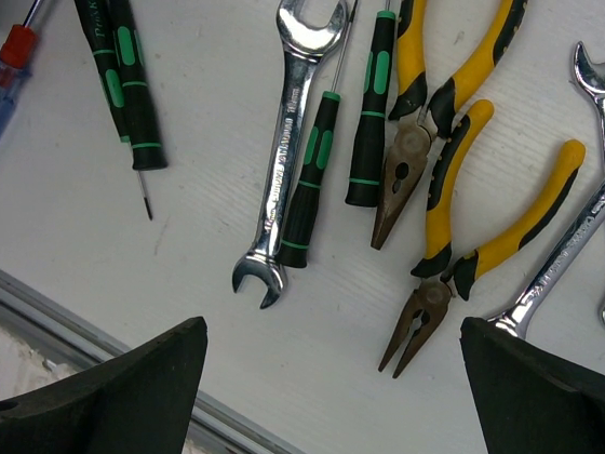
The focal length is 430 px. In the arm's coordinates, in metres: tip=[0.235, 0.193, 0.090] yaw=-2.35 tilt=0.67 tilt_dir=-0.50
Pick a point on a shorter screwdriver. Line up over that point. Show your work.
Shorter screwdriver: at (301, 216)
Going straight down, the gripper lands at: (370, 266)
Offset right in the image ≈ -0.038 m
Offset up in the image ≈ 0.030 m
Image right, in the arm's axes = (cos(yaw), sin(yaw)) = (cos(-2.35), sin(-2.35)) = (-0.703, -0.711)
Image up, in the arm's axes = (-sin(yaw), cos(yaw)) = (0.711, -0.703)
Move = offset right × image right + offset up × image up = -0.038 × (-0.703, -0.711) + 0.030 × (0.711, -0.703) = (0.048, 0.006) m
New position = tip + move = (0.235, 0.193) + (0.048, 0.006) = (0.283, 0.199) m
Distance to move = √(0.048² + 0.006²) = 0.048 m
Lined up before the move (within 0.02 m)? 0.048 ≥ 0.02, so no
